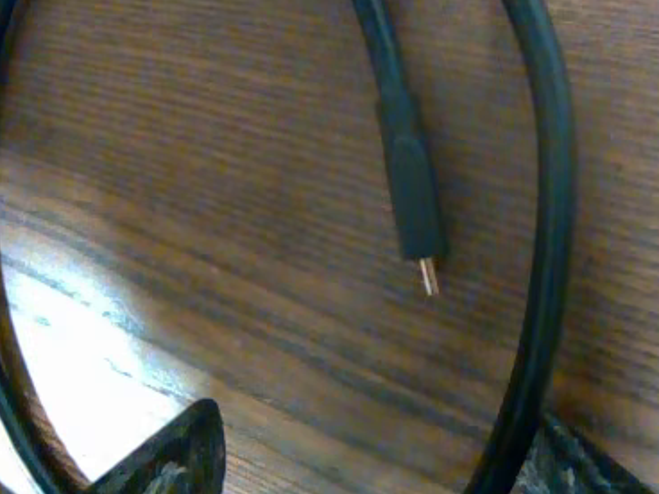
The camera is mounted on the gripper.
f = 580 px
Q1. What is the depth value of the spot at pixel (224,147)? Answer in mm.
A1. Roughly 122 millimeters.

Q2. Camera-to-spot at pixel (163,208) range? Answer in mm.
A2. Looks like 129 millimeters.

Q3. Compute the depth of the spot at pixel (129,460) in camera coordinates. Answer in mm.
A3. That's 76 millimeters.

